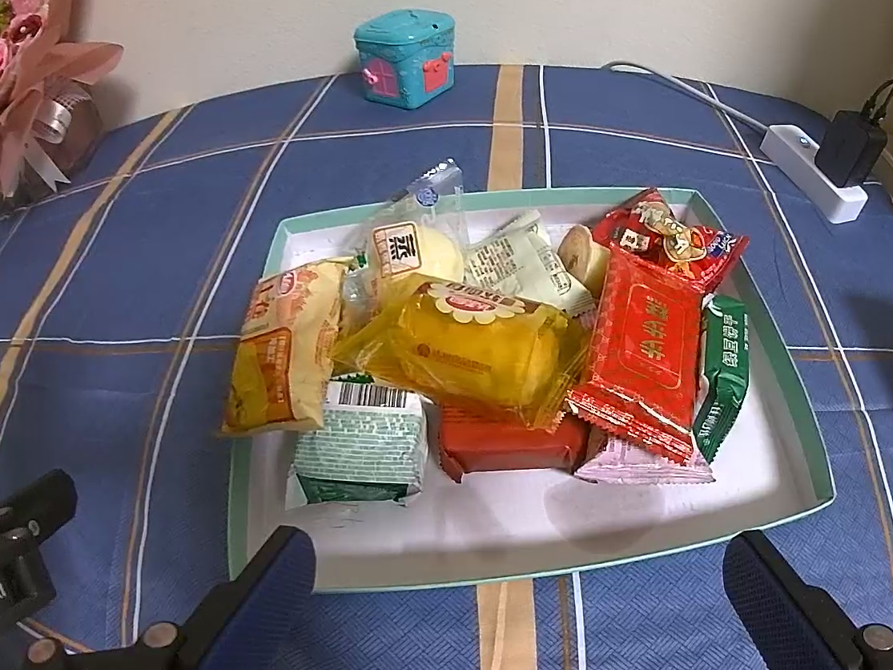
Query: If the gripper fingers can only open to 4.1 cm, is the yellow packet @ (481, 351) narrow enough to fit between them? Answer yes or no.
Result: no
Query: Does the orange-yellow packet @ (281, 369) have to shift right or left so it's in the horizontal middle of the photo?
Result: right
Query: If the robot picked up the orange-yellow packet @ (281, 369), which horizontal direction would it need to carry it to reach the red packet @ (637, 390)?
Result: right
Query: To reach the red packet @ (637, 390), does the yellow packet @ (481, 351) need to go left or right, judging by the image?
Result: right
